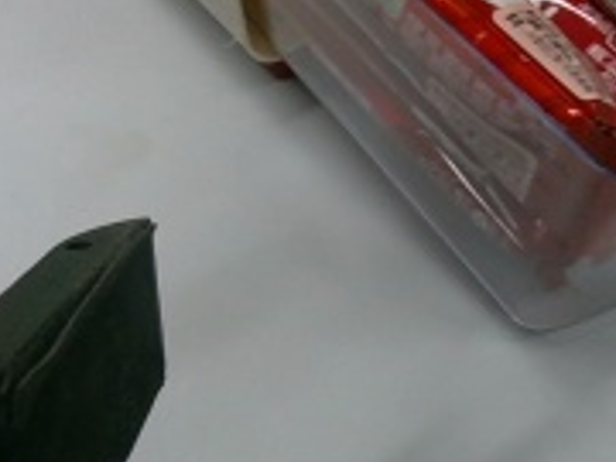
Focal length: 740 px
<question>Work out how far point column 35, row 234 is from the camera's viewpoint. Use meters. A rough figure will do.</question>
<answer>0.19m</answer>
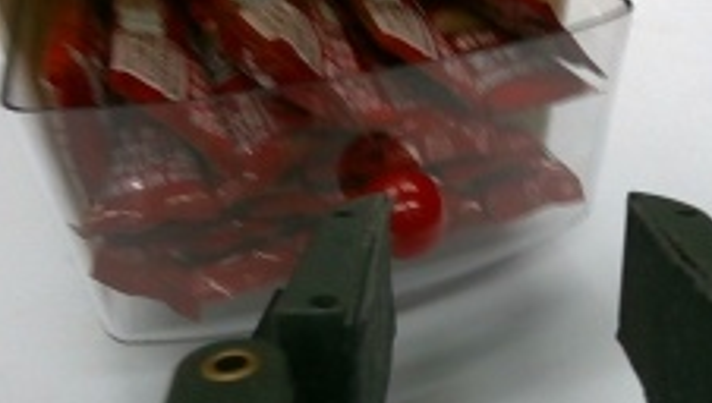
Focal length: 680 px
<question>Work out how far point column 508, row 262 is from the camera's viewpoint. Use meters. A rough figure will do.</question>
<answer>0.20m</answer>
